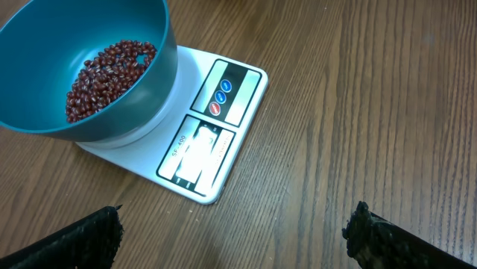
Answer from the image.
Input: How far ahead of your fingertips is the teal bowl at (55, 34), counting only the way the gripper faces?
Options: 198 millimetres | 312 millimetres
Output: 198 millimetres
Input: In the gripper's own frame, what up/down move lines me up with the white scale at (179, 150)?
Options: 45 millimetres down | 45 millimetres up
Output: 45 millimetres down
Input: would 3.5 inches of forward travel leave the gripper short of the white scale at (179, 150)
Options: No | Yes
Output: Yes
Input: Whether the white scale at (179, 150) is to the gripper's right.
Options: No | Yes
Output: No
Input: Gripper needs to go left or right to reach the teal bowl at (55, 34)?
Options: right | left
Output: left
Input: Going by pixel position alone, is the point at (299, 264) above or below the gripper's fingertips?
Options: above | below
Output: below
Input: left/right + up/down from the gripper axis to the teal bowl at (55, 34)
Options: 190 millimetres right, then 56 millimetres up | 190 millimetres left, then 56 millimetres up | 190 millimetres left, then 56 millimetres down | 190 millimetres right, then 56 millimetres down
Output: 190 millimetres left, then 56 millimetres up
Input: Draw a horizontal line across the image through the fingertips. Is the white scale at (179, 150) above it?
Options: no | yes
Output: yes
